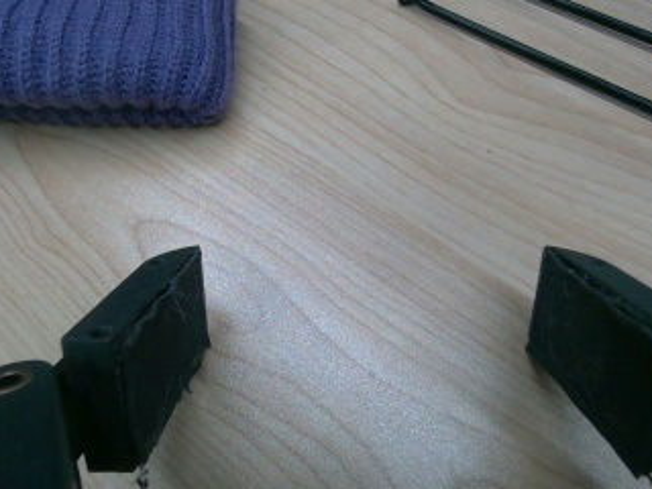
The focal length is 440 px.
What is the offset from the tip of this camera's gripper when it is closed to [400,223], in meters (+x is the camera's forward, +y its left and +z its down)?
(0.006, -0.010, -0.012)

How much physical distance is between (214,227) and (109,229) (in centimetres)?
2.9

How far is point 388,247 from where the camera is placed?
0.378 ft

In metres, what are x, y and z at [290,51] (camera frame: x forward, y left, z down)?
(0.154, 0.012, -0.067)

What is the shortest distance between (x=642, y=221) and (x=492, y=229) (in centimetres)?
4.1

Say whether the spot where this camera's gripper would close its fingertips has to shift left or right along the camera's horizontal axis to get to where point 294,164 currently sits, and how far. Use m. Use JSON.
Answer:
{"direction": "left", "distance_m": 0.019}

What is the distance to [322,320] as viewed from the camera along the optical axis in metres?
0.106

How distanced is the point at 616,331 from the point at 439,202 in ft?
0.201

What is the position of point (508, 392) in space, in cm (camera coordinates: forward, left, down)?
(9.7, -4.0, 3.3)

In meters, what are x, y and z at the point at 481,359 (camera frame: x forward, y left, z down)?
(0.101, -0.036, 0.026)

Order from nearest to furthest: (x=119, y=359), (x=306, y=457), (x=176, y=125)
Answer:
(x=119, y=359), (x=306, y=457), (x=176, y=125)

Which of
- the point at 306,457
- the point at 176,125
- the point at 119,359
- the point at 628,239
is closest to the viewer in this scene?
the point at 119,359

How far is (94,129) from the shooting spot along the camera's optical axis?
13.7 centimetres

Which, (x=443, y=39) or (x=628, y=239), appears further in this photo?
(x=443, y=39)

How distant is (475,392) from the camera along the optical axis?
0.319 feet

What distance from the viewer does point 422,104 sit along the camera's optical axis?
140 mm

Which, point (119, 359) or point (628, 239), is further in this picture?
point (628, 239)

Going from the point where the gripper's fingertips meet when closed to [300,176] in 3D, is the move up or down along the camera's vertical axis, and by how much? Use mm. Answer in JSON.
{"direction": "up", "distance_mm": 26}

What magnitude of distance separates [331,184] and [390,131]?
27mm

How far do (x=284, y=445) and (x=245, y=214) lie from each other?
0.194 ft

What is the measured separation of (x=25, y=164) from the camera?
0.432 feet

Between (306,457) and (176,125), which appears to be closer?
(306,457)

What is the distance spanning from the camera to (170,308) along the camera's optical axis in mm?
73

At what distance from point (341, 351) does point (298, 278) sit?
2.1cm

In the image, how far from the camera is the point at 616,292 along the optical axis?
0.227ft

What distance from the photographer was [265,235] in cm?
11.8

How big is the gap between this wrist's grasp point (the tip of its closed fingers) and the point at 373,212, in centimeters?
1.7
